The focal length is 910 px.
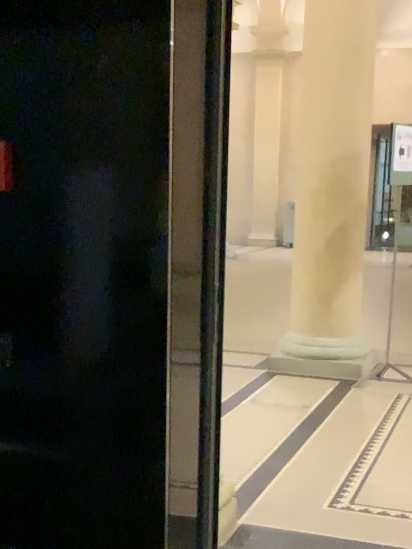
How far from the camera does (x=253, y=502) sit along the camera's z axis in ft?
13.1

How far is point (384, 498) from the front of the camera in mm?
4061

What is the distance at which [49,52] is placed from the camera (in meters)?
2.46

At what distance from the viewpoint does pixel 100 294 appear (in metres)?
2.51

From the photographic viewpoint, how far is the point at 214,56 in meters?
2.66

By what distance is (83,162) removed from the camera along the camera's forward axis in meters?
2.46

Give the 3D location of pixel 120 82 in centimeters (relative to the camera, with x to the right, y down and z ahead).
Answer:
(-22, -49, 241)

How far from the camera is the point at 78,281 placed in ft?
8.25

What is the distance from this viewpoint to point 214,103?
105 inches

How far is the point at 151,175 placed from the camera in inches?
94.6
